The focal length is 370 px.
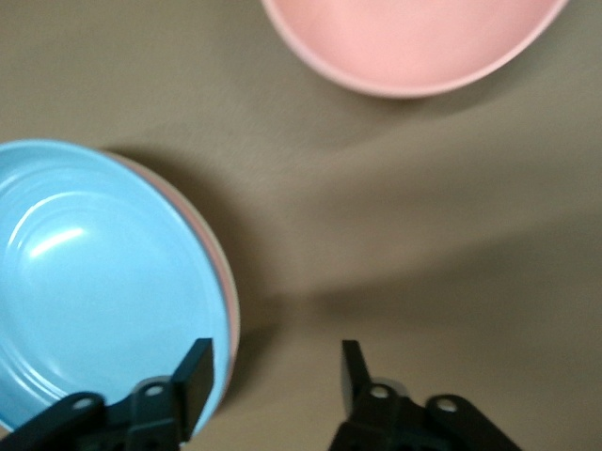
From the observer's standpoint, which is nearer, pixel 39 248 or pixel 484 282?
pixel 484 282

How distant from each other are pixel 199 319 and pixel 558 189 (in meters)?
0.22

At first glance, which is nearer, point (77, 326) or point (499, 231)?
point (499, 231)

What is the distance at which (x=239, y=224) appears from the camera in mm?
228

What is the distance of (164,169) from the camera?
0.23 metres

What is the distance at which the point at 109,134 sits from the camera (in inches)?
9.07

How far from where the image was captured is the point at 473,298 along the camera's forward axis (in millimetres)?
217

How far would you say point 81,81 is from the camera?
0.747 ft

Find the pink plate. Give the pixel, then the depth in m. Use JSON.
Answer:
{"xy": [223, 282], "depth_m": 0.196}

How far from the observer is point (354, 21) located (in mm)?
192

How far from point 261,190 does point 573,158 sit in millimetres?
177

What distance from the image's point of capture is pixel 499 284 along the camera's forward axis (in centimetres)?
21.4

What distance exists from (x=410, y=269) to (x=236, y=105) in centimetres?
14.3

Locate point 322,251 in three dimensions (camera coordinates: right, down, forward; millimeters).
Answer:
(11, 15, 224)

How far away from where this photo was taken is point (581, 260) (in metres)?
0.21

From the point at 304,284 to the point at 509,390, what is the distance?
0.14 metres

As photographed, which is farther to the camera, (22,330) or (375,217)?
(22,330)

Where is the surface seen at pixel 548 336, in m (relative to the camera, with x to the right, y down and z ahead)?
(0.147, 0.066, 0.215)
